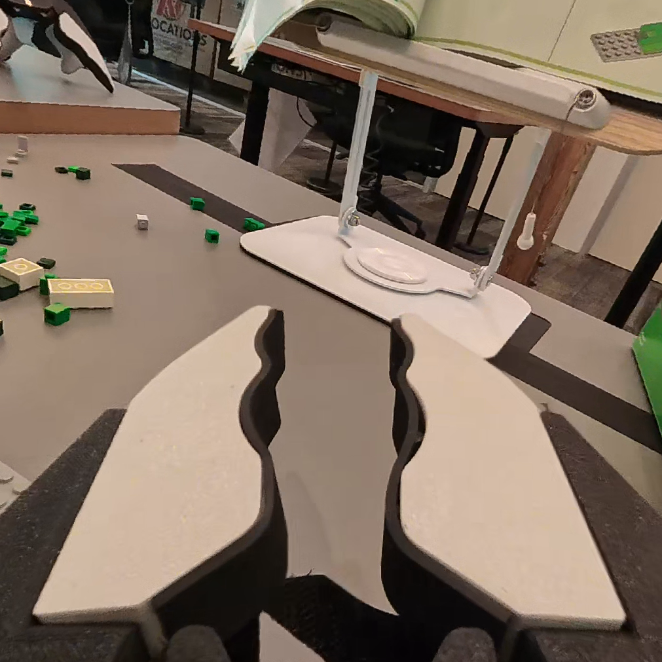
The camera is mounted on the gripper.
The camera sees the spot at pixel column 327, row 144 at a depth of 426.8 cm.
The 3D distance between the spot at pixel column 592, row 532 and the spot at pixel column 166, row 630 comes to 5.7 cm.
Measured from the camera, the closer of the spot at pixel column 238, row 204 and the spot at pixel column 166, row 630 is the spot at pixel column 166, row 630.
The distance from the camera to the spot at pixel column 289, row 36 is 41.4 cm.
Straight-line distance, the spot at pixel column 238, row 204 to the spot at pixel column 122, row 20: 333.8 cm.
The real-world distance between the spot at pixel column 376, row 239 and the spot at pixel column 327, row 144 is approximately 399.0 cm.
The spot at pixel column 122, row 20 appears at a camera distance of 318.5 cm.
